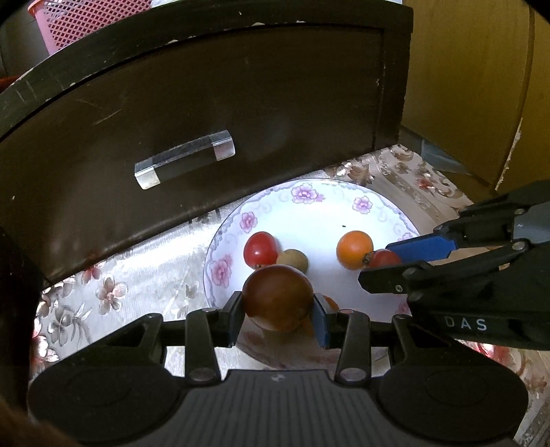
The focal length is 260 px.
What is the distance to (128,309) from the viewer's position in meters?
0.207

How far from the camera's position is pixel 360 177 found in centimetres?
28.5

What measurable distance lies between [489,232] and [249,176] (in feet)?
0.712

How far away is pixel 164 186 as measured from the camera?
22.0 centimetres

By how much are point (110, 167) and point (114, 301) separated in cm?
12.7

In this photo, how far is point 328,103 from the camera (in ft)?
0.750

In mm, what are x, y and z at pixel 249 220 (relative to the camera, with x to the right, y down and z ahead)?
(-25, -16, 235)

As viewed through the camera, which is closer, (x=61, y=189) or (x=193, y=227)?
(x=61, y=189)

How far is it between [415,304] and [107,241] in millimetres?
274

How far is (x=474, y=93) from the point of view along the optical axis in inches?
17.30

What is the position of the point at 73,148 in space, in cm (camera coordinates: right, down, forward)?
(-16.7, -7.4, 15.2)

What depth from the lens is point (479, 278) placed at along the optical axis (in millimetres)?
80

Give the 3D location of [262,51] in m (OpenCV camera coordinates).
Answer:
(-0.011, -0.153, 0.169)

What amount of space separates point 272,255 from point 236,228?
4.5 centimetres

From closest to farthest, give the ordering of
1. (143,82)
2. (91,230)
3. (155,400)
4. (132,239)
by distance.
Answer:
1. (155,400)
2. (143,82)
3. (91,230)
4. (132,239)

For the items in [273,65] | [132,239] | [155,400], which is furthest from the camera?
[132,239]

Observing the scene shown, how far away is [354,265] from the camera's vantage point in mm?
197

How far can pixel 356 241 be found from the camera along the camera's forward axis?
192 millimetres

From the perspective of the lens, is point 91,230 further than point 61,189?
Yes

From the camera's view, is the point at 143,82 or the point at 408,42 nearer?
the point at 143,82

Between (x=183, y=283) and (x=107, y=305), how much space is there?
88 millimetres

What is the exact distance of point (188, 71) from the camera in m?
0.158

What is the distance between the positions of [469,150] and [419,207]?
0.530m
